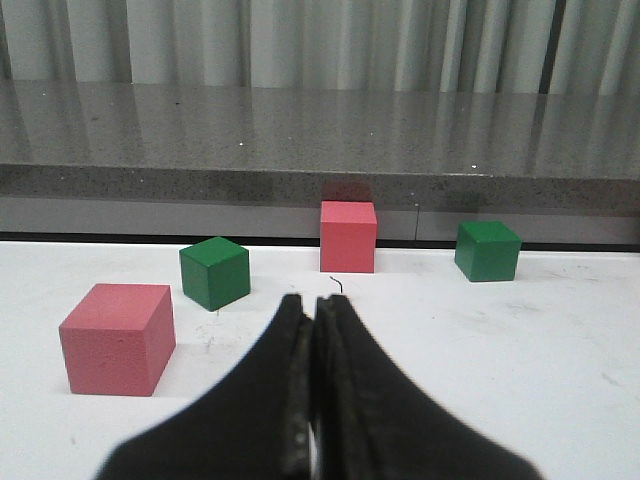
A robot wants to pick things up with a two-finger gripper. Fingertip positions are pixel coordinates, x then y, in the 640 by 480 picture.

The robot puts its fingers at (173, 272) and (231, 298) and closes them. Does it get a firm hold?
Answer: Yes

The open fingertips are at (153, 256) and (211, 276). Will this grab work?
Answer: No

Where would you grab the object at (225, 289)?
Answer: [[171, 278], [260, 277]]

